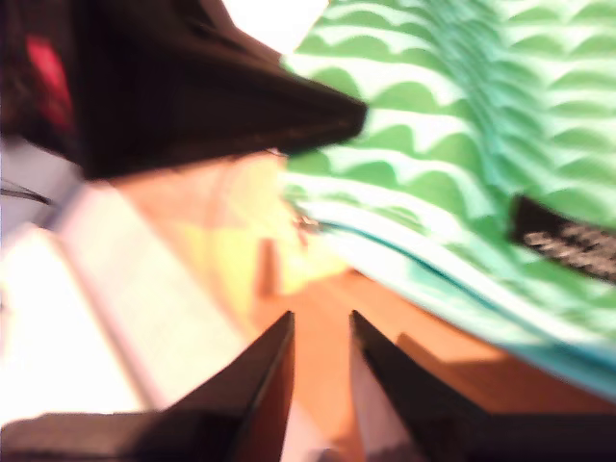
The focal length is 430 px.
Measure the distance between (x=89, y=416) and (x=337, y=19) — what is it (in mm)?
134

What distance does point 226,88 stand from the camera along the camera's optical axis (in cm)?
13.7

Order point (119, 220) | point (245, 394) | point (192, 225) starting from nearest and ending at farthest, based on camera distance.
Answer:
point (245, 394) → point (192, 225) → point (119, 220)

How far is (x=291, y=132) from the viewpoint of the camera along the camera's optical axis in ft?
0.461

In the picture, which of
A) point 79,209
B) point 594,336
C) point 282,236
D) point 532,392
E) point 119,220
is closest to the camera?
point 594,336

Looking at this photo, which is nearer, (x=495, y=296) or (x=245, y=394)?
(x=245, y=394)

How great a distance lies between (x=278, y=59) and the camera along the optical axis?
0.465 ft

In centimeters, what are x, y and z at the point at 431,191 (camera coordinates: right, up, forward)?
(3.4, 1.2, 12.6)

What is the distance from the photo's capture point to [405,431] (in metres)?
0.076

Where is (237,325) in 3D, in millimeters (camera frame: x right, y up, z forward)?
(-41, -49, 232)

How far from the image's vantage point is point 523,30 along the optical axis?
0.171 meters

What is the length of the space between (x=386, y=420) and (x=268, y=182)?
192 millimetres

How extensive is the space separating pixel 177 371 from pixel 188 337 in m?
0.019

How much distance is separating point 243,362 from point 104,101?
87mm

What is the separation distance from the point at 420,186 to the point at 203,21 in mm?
88

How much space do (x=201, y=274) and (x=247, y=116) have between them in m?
0.146

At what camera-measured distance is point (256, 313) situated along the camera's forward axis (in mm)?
228

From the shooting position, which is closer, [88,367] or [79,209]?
[88,367]

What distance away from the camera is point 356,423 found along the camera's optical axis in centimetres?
17.6

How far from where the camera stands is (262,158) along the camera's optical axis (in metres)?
0.273

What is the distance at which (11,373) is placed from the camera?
0.346 metres

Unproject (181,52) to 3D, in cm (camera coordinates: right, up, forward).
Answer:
(-3.9, 5.3, 12.8)

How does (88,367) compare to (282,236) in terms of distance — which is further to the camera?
(88,367)
